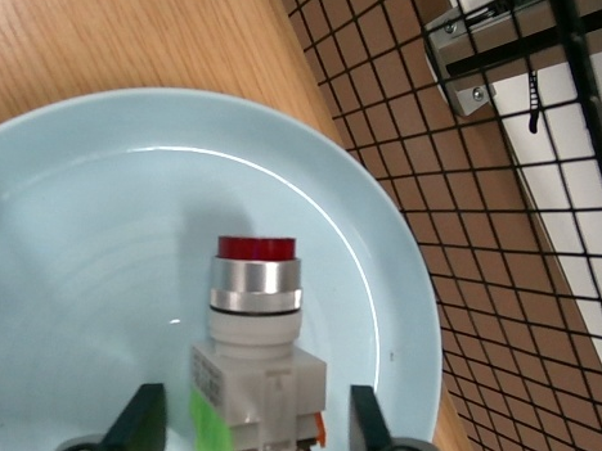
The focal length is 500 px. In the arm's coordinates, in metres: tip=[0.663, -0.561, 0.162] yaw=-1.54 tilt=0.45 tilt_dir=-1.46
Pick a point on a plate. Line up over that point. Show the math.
Plate: pixel (41, 261)
Where the gripper would land: (255, 426)
Offset right in the image ≈ -0.061 m
Offset up in the image ≈ 0.058 m
Image right, in the arm's axes = (cos(yaw), sin(yaw)) = (cos(-1.54), sin(-1.54)) = (0.031, -1.000)
Image up, in the arm's axes = (-sin(yaw), cos(yaw)) = (1.000, 0.031)
Move = offset right · image right + offset up · image up = -0.061 · (0.031, -1.000) + 0.058 · (1.000, 0.031) = (0.056, 0.063) m
Target = tip + move = (0.663, -0.561) + (0.056, 0.063) = (0.719, -0.498) m
Length of the move = √(0.056² + 0.063²) = 0.084 m
Lined up before moving (within 0.02 m)? 0.084 ≥ 0.02, so no
